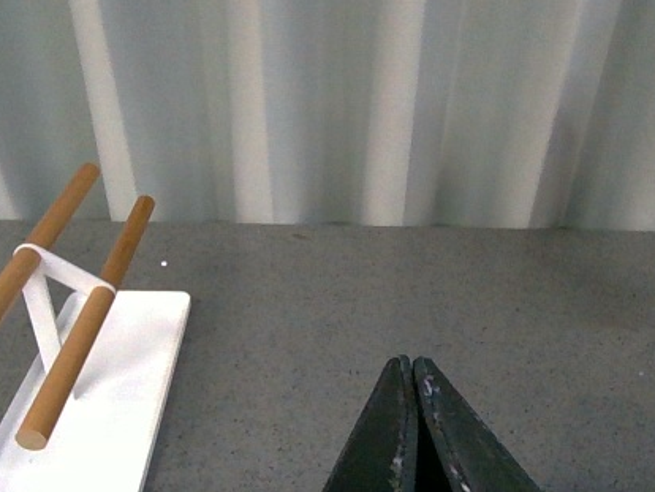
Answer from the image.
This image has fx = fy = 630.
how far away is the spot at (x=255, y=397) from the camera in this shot 47.2 cm
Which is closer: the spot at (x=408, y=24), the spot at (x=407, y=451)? the spot at (x=407, y=451)
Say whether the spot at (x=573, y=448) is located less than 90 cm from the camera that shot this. yes
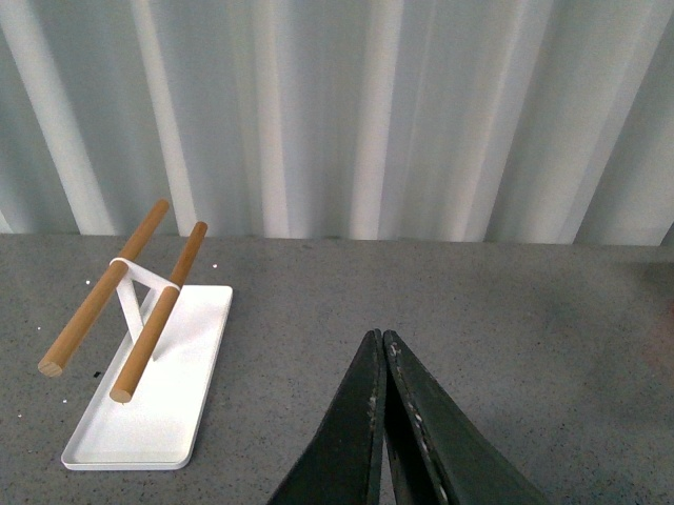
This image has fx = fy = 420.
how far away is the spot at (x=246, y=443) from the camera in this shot 37.7 cm
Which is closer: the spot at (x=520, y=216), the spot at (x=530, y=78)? the spot at (x=530, y=78)
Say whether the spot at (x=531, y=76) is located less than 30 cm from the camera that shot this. no
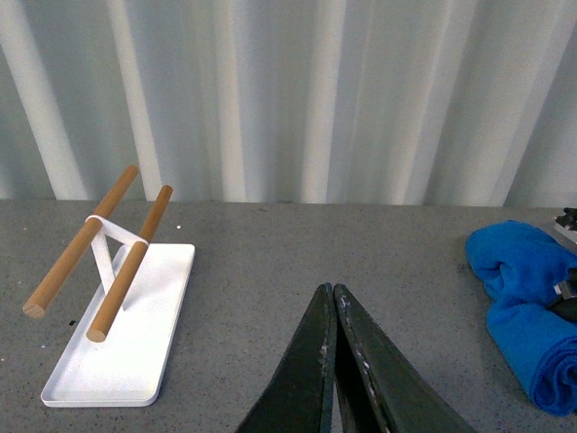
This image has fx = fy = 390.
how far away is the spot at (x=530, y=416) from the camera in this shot 37.1 cm
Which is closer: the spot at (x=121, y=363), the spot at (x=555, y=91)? the spot at (x=121, y=363)
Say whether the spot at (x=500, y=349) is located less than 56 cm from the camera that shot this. yes
